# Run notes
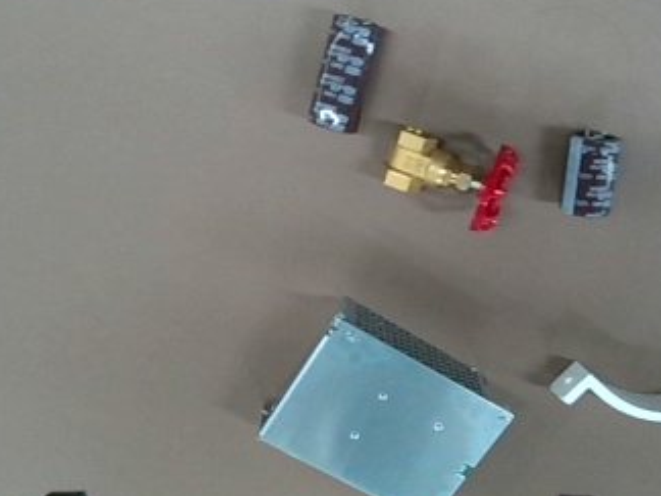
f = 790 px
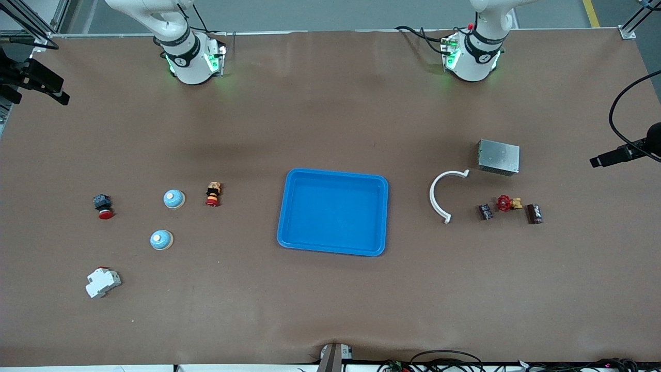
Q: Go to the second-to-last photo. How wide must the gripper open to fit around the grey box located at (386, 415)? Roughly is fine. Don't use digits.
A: Thirteen centimetres
